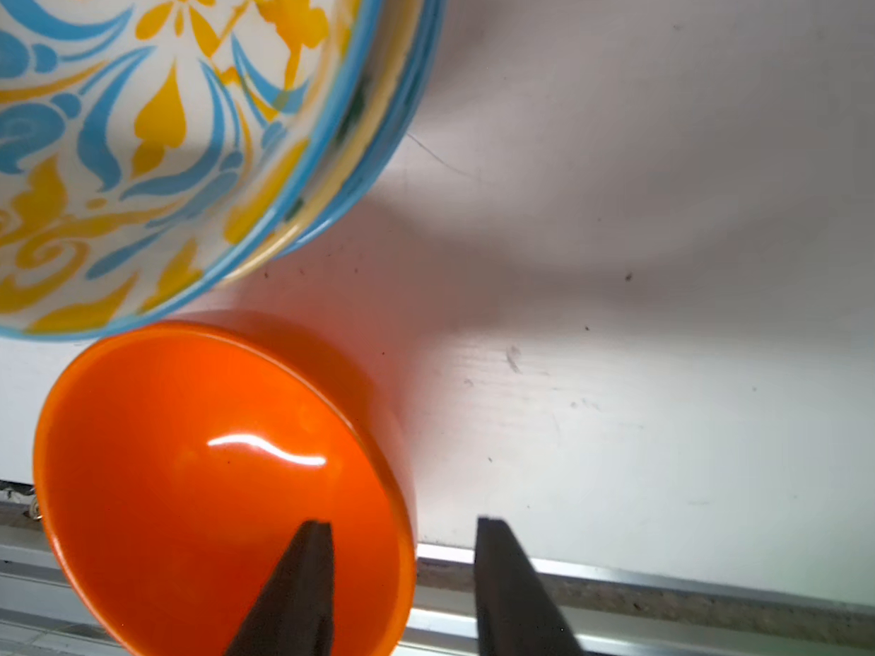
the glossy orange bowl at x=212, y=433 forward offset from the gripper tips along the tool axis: 0.059 m
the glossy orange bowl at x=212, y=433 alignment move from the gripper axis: 0.064 m to the left and 0.029 m down
